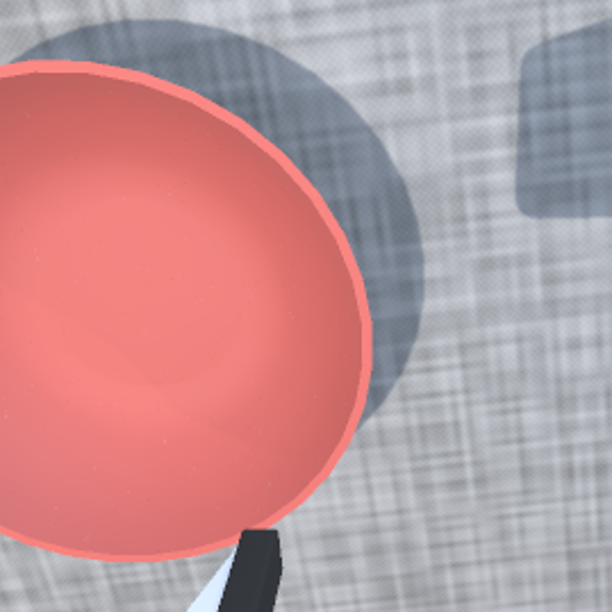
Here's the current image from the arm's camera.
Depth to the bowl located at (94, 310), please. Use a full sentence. The z-distance from the camera to the bowl located at (94, 310) is 29.7 cm.
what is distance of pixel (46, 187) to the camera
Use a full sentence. The distance from the camera to pixel (46, 187) is 28.1 cm.
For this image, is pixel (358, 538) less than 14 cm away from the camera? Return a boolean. False
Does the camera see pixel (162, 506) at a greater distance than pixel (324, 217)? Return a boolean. True
